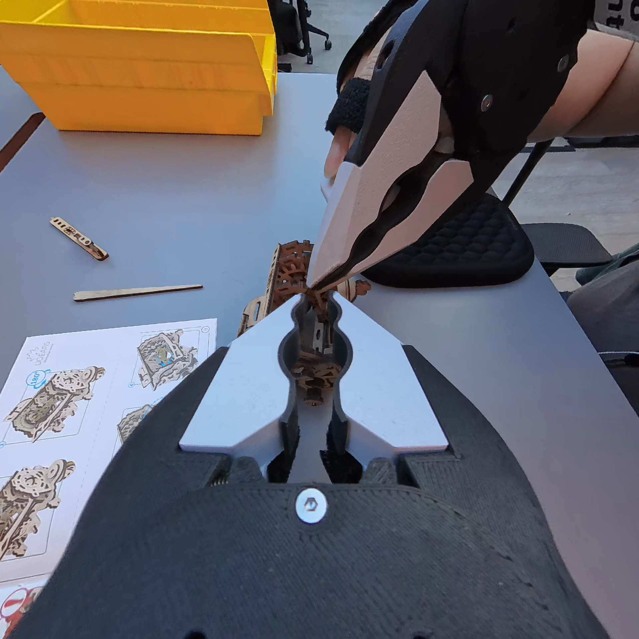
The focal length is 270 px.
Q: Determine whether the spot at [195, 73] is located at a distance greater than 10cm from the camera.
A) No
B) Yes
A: B) Yes
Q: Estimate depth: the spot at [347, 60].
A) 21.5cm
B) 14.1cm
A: B) 14.1cm
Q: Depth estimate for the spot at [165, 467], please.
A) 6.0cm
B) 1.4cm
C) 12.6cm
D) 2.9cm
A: A) 6.0cm
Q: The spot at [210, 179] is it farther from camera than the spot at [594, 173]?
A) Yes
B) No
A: B) No
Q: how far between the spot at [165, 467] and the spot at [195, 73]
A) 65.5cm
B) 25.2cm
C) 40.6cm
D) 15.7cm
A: C) 40.6cm
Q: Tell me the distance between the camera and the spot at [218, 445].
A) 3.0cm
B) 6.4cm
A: B) 6.4cm
